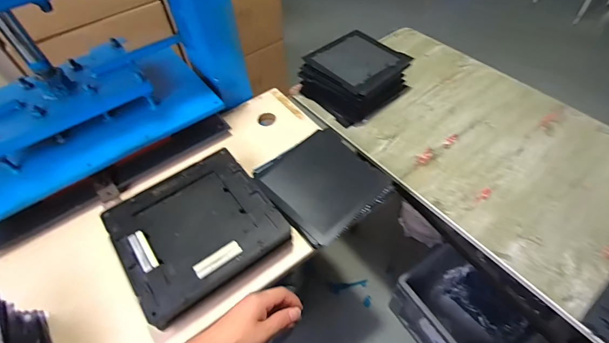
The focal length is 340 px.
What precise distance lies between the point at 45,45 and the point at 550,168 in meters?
1.648

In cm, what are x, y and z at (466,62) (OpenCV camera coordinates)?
(53.6, -35.7, 111.7)

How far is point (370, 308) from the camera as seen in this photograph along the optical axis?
4.244 ft

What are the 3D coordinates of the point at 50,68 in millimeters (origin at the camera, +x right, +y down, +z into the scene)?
(-513, -206, 704)

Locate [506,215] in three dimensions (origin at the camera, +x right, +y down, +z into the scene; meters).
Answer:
(0.470, 0.104, 0.778)

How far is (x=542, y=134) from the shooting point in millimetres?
917

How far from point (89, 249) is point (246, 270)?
343mm

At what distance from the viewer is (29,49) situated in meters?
0.663

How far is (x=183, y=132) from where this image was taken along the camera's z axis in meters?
0.846

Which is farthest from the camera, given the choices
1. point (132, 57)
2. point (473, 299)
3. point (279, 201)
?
point (473, 299)

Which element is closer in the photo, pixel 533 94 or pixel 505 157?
pixel 505 157

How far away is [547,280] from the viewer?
0.679 meters

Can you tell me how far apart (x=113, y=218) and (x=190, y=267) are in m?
0.196

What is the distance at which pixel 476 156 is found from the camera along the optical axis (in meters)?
0.880

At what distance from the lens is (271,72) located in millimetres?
1715

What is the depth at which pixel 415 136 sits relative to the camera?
93.6 cm

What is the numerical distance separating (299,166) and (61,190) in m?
0.488

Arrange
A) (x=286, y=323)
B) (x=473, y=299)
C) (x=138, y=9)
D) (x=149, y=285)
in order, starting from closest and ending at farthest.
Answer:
(x=286, y=323)
(x=149, y=285)
(x=473, y=299)
(x=138, y=9)

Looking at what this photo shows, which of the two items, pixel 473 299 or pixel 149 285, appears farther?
pixel 473 299

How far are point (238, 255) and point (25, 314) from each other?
0.375 meters

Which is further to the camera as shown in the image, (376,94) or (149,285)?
(376,94)

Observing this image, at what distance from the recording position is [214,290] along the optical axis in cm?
61.7

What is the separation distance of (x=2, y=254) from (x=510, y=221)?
108.1 cm
